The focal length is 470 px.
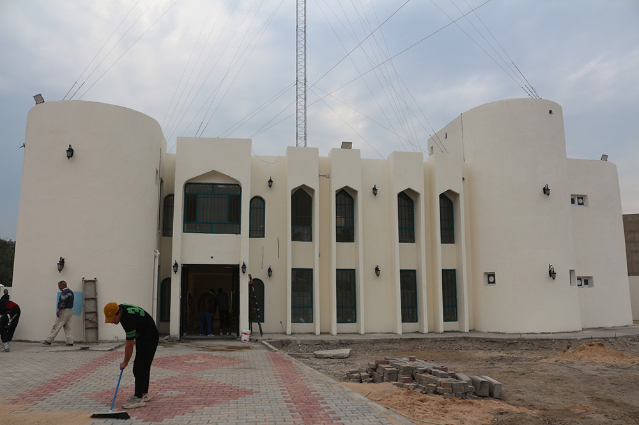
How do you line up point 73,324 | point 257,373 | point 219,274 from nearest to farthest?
point 257,373 → point 73,324 → point 219,274

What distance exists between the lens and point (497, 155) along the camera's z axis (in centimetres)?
1908

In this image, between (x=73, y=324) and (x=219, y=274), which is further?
(x=219, y=274)

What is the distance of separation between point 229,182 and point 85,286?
594cm

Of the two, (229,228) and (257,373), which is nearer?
(257,373)

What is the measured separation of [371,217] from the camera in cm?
1875

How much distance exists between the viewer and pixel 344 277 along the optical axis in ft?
60.2

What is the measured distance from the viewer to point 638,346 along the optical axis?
53.9 feet

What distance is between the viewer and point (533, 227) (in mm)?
18250

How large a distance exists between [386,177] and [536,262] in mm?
6653

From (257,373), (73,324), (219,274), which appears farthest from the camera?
(219,274)

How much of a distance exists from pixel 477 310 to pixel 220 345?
10.4 meters

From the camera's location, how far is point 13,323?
1299 centimetres

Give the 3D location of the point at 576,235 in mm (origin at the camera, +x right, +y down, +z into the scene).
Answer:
(11352, 1032, 20750)

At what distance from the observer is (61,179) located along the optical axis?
577 inches

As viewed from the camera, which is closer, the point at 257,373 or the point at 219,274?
the point at 257,373

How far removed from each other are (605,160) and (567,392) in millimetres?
16591

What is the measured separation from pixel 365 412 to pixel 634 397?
18.9 feet

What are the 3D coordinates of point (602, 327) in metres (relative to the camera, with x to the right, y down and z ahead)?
(12.23, 4.95, 20.23)

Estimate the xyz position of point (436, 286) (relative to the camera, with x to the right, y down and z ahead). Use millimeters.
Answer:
(4684, 2948, 18734)

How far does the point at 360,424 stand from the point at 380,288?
12.6 meters

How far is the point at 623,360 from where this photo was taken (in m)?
12.8

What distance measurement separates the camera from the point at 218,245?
661 inches
